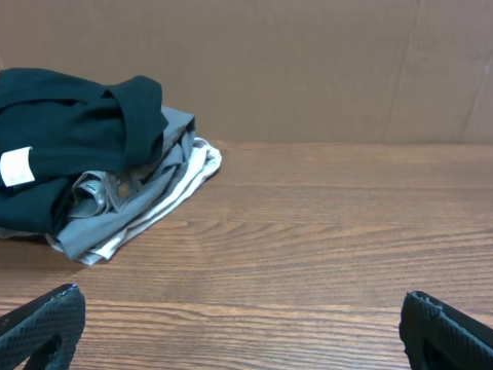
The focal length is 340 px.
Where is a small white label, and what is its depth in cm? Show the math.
Location: (13, 163)
Endpoints: (14, 150), (18, 184)
Apparent size = sqrt((18 - 14)^2 + (184 - 150)^2) = 34 px
Physical size: about 3.3 cm
Distance = focal length * physical size / apparent size = 340 * 3.3 / 34 = 33.0 cm
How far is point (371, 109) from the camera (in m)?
0.583
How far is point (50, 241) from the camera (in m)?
0.315
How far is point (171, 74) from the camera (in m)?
0.557
